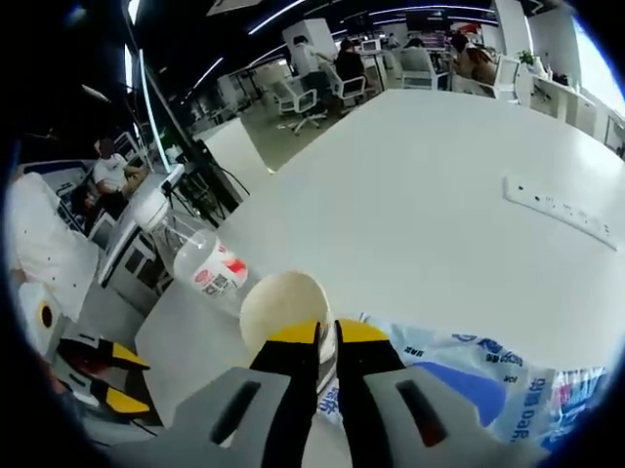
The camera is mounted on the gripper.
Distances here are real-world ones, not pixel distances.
> How far are point x=302, y=203 and point x=224, y=333 from each other? No need to be exact.
23 centimeters
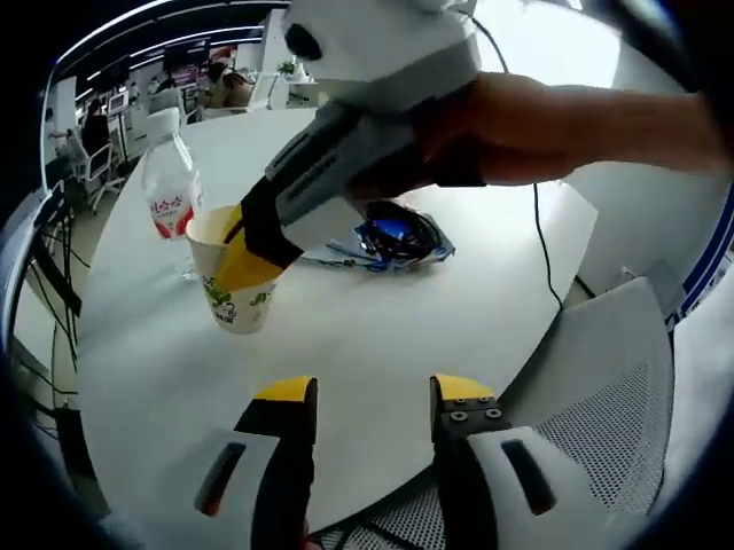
> How far are point x=411, y=368 and point x=366, y=120 from each other? No need to be exact.
19 centimeters
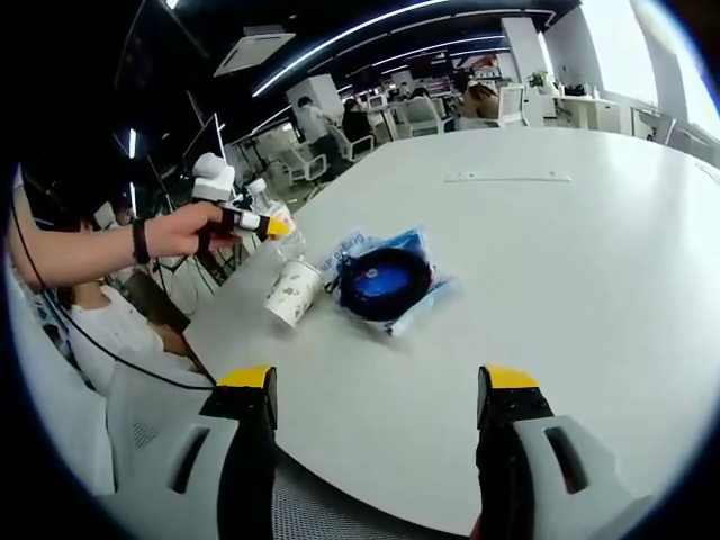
> How far are point x=333, y=288 and point x=424, y=176 from each other? No need to be exact.
42 centimeters
